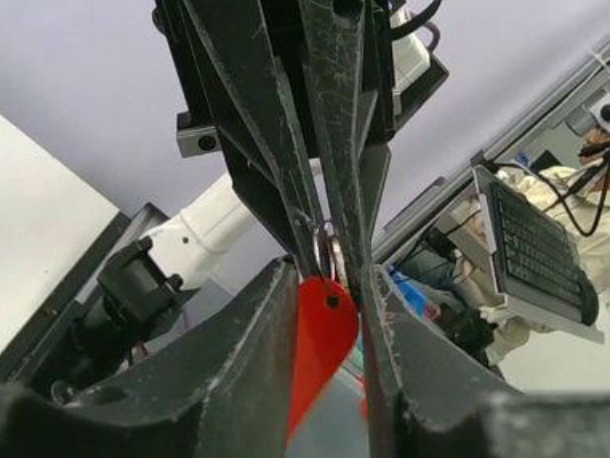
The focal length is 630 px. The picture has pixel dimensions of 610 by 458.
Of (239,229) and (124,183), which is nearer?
(239,229)

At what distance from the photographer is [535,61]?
0.807 metres

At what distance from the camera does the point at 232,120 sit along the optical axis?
0.194 meters

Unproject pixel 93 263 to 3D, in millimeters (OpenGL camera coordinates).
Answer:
(-255, -41, -785)

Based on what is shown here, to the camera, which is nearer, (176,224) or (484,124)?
(176,224)

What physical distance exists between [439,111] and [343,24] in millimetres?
707

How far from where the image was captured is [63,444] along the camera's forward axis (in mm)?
37

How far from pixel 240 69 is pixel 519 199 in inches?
29.67

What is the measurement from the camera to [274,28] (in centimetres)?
17.7

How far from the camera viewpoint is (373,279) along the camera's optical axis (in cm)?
12.7

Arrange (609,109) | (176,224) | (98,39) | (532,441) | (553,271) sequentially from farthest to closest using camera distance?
(553,271) > (98,39) > (609,109) > (176,224) > (532,441)

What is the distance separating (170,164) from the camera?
0.910 meters

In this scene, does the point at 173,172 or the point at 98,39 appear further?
the point at 173,172

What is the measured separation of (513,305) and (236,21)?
66.9 cm

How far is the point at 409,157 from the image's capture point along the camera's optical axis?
2.871ft

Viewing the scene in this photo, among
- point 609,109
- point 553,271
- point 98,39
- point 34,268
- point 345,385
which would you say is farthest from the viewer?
point 345,385

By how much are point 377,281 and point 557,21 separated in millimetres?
779

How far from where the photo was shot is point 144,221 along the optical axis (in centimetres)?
92.7

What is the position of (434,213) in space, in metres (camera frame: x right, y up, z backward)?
(0.183, 0.022, -0.878)

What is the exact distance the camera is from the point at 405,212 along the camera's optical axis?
0.901m

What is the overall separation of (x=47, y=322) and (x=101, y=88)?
1.134ft

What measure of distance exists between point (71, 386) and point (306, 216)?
53.9cm

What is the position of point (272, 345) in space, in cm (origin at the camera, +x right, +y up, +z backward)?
(-0.5, -1.9, -10.5)
